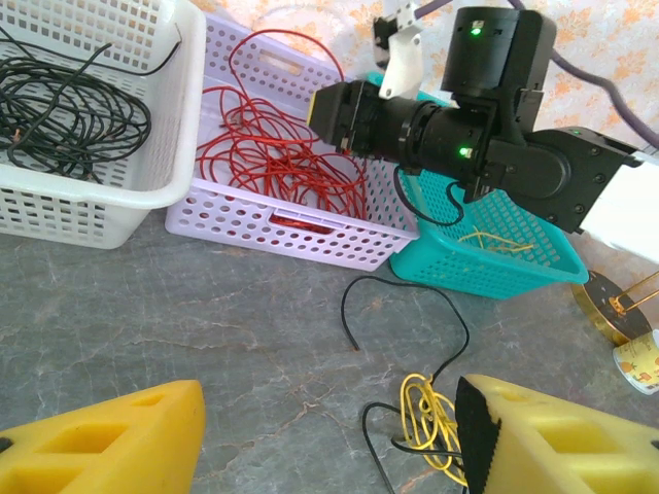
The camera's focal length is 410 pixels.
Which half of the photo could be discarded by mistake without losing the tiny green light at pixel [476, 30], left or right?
left
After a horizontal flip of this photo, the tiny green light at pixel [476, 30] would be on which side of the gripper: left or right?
left
